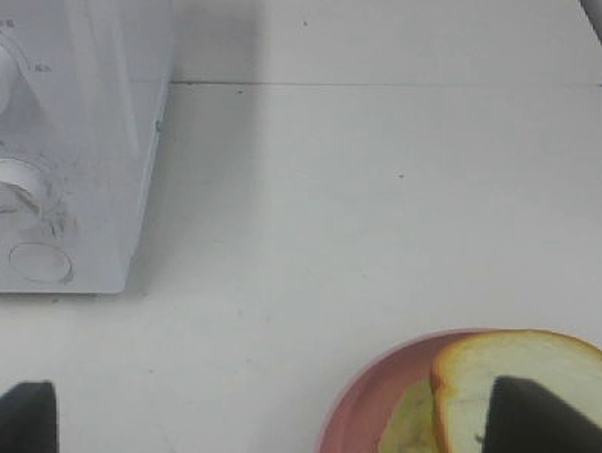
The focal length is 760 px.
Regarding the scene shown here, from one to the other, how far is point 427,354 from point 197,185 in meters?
0.224

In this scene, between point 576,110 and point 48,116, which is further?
point 576,110

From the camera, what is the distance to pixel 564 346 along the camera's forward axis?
412 mm

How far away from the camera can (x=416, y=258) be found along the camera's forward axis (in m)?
0.525

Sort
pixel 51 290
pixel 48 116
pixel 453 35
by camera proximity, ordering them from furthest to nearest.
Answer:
1. pixel 453 35
2. pixel 51 290
3. pixel 48 116

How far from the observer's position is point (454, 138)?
61.7 cm

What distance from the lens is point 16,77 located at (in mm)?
348

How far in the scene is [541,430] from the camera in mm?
100

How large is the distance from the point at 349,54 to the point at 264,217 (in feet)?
0.725

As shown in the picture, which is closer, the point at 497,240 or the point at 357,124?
the point at 497,240

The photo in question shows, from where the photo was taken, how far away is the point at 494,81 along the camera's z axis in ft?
2.207

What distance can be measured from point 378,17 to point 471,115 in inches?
6.33

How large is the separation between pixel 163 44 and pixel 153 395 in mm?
292

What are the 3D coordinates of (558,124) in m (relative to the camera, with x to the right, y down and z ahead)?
(0.210, -0.083, 0.635)

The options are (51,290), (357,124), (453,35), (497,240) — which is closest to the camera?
(51,290)

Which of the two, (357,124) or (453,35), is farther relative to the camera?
(453,35)

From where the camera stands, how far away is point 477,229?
0.548 m

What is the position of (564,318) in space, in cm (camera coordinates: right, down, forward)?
(16.8, 5.9, 49.6)

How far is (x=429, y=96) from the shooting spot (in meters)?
0.654

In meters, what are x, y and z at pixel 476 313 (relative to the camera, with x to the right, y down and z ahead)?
(0.113, 0.056, 0.494)

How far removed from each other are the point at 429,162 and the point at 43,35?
0.337 metres

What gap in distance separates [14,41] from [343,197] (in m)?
0.283

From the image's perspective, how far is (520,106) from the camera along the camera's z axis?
0.650 m
